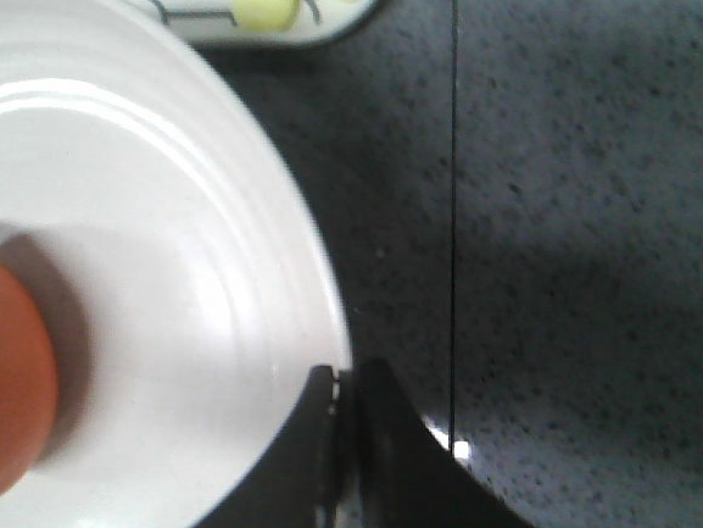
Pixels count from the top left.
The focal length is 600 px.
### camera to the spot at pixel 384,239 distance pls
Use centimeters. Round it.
20 cm

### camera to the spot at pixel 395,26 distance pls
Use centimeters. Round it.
20 cm

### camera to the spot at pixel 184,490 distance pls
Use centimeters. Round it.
16 cm

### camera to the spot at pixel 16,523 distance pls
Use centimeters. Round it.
17 cm

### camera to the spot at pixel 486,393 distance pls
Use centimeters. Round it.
19 cm

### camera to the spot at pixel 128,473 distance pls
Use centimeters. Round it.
16 cm

